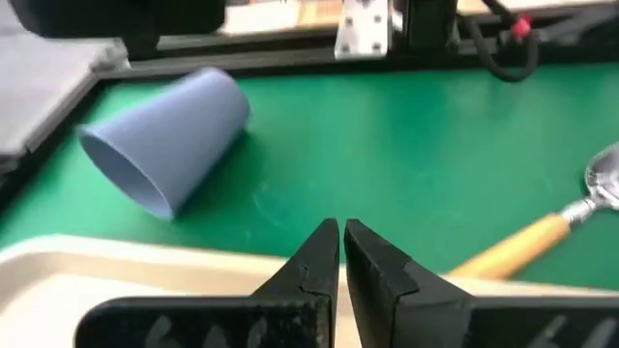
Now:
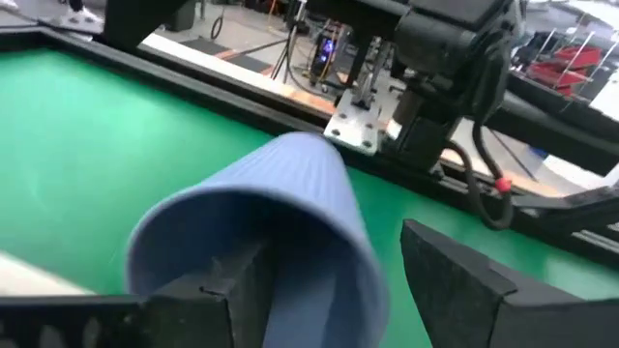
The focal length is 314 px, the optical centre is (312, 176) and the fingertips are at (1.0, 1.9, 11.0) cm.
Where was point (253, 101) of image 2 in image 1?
[264, 50]
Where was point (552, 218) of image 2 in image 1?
[597, 35]
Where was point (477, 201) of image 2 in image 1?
[491, 63]
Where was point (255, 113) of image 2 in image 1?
[269, 66]
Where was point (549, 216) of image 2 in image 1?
[591, 34]
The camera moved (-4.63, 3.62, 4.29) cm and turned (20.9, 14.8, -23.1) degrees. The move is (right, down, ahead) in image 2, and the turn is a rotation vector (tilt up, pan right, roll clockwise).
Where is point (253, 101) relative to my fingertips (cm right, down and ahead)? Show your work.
In image 1: (264, 50)
Lens distortion: small
Without the rotation = (264, 50) rotated by (-20.9, -14.8, 23.1) degrees = (216, 141)
Parallax in y = 141 − 101 = 40 px
Pixels from centre = 141 − 176 = -35 px
Depth = (focal length × move down − pixels from centre × move ahead) / parallax = (314 × 3.62 − (-35) × 4.29) / 40 = (1136.68 − (-150.15)) / 40 = 1286.83 / 40 = 32.2 cm
Right of the camera = (x − centre x) × depth / focal length = (253 − 312) × 32.2 / 314 = -6.1 cm
Down from the camera = (y − centre y) × depth / focal length = (101 − 176) × 32.2 / 314 = -7.7 cm
From the fingertips = (right, down, depth) − fingertips = (-6.1, -7.7, 32.2) − (1.0, 1.9, 11.0) = (-7.1, -9.6, 21.2) cm
If I closed now, would that point be between the fingertips? no
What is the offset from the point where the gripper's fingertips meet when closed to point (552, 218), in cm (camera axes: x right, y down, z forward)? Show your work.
In image 1: (597, 35)
Lens distortion: small
Without the rotation = (597, 35) rotated by (-20.9, -14.8, 23.1) degrees = (475, 251)
Parallax in x = 475 − 552 = -77 px
Pixels from centre = 475 − 312 = 163 px
Depth = (focal length × move right − pixels from centre × move ahead) / parallax = (314 × (-4.63) − 163 × 4.29) / (-77) = (-1453.82 − 699.27) / (-77) = -2153.09 / (-77) = 28.0 cm
Right of the camera ≈ 21.8 cm
Down from the camera ≈ 3.8 cm
From the fingertips = (right, down, depth) − fingertips = (21.8, 3.8, 28.0) − (1.0, 1.9, 11.0) = (20.8, 1.9, 17.0) cm
If I closed now, would that point be between the fingertips? no
